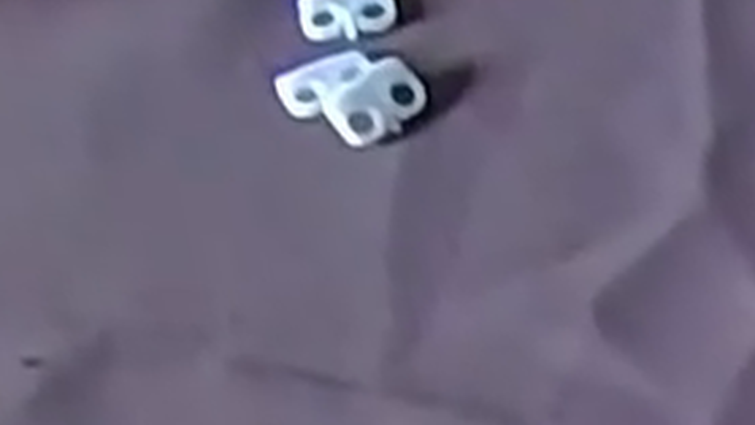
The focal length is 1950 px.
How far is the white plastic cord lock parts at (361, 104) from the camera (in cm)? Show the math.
Endpoints: (277, 96), (429, 96)
Physical span ≈ 2.9 cm
Apparent span = 429 - 277 = 152 px
Depth = focal length × physical span / apparent span = 1950 × 2.9 / 152 = 37.2 cm
